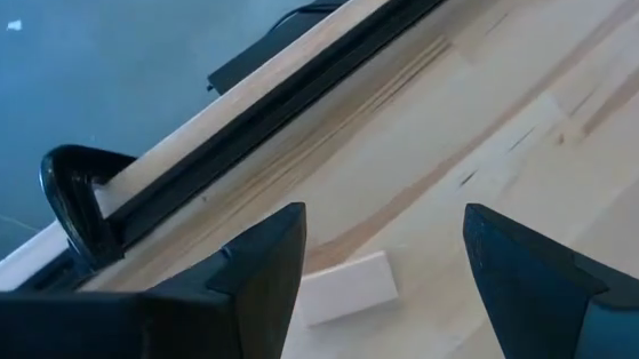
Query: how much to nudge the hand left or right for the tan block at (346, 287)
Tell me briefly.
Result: Close to 0.7 in left.
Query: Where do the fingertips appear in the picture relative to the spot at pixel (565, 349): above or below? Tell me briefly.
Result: In the picture, the fingertips are above the spot at pixel (565, 349).
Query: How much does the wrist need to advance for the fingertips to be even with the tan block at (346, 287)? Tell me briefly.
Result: The tan block at (346, 287): 3.6 in.
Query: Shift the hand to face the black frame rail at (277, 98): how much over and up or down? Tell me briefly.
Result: About 2.5 in left and 0.3 in up.
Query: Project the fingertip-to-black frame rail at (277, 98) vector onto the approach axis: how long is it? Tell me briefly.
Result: 5.8 in along the approach axis.
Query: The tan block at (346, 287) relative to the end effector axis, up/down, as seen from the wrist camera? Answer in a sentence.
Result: I'd say 3.8 in down.
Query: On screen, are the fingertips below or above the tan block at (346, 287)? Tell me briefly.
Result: In the image, the fingertips are above the tan block at (346, 287).
